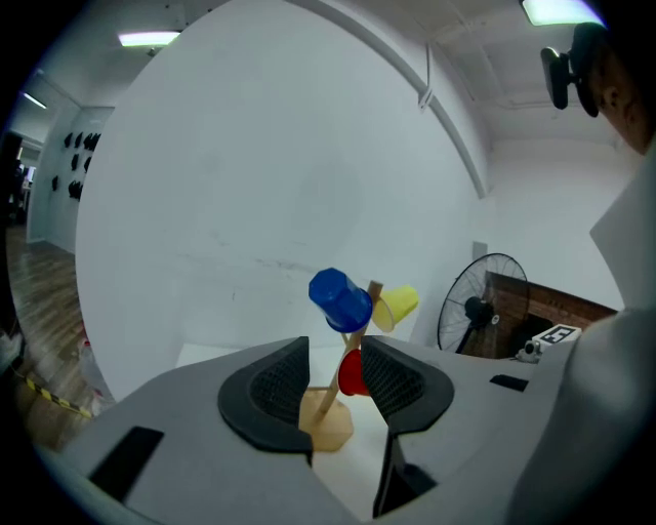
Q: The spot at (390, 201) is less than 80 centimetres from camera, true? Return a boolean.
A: True
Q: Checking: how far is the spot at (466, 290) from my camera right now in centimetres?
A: 76.0
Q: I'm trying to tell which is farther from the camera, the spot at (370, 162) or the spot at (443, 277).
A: spot at (443, 277)
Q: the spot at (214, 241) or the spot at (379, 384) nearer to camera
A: spot at (379, 384)
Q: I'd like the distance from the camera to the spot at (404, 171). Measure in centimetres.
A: 57.8
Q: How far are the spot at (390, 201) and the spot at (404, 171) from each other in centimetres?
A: 17.2
